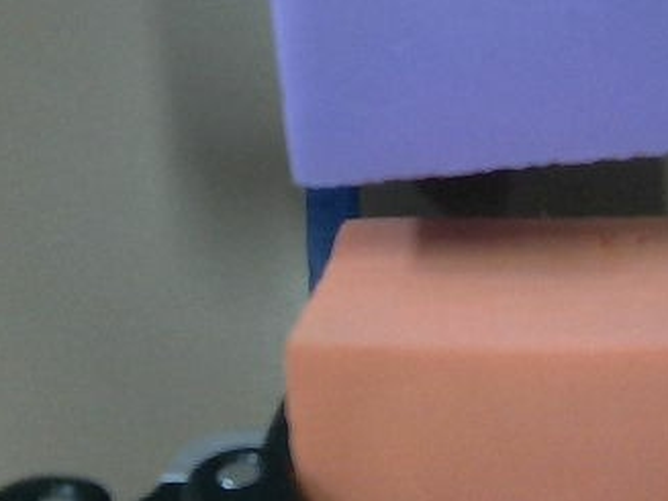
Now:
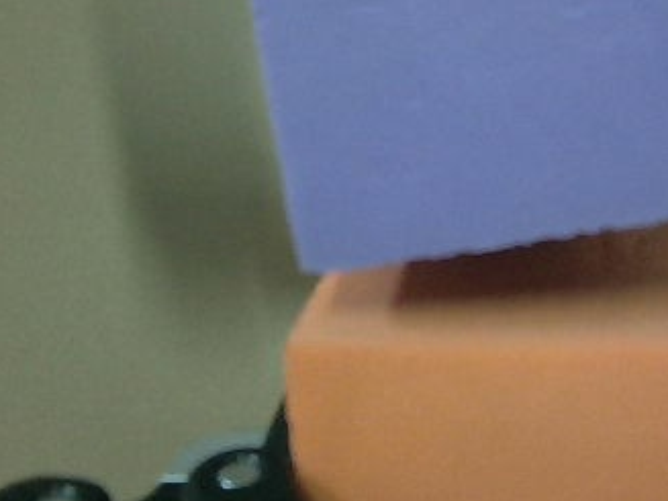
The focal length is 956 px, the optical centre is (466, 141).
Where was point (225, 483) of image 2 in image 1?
on the gripper
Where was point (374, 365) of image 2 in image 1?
moved
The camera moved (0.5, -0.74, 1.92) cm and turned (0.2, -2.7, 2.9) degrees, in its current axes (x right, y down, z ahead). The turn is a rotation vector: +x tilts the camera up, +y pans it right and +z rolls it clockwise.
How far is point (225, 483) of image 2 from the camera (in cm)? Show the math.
Same point in image 1: it moves with the camera, so can't triangulate
Estimated depth ≈ 10.6 cm
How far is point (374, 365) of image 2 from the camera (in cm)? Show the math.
Same point in image 1: it moved, so can't triangulate
Estimated depth ≈ 10.4 cm
